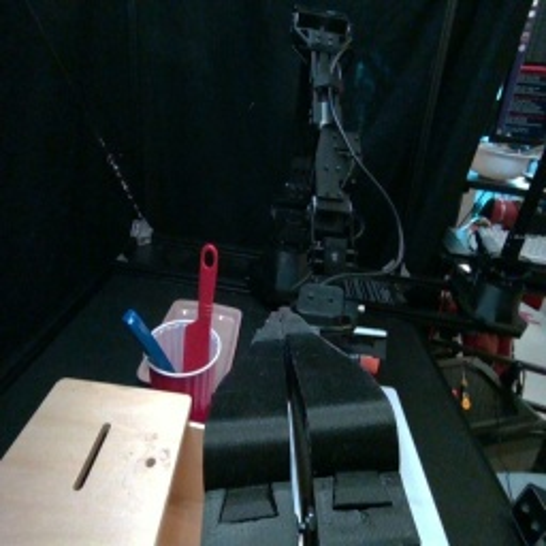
(1) Any idea how far the point at pixel column 210, row 288 is from the surface at column 84, row 312?
Solution: about 36.3 cm
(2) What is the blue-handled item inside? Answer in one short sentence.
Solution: It is in the red cup with the white interior.
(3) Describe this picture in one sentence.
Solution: A black gripper reaches over a dark table holding a wooden box, a red cup with utensils in it and a pale tray, with a black robot arm standing at the back.
(4) Of the surface at column 474, row 84 and the surface at column 414, row 480, is the latter farther from the camera? (yes/no)
Solution: no
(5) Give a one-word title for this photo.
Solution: Robotics
